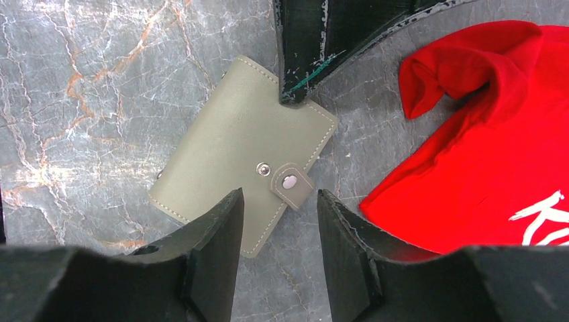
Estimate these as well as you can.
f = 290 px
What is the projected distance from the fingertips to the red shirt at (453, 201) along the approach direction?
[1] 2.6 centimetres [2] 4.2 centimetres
2
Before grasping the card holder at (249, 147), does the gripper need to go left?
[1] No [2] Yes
2
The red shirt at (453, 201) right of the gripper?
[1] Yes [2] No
1
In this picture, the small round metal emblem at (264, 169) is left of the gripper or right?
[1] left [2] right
1
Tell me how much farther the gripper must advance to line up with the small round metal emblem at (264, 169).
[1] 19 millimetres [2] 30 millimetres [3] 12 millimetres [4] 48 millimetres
2
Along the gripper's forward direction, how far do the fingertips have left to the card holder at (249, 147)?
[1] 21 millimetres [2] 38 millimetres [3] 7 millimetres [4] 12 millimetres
2
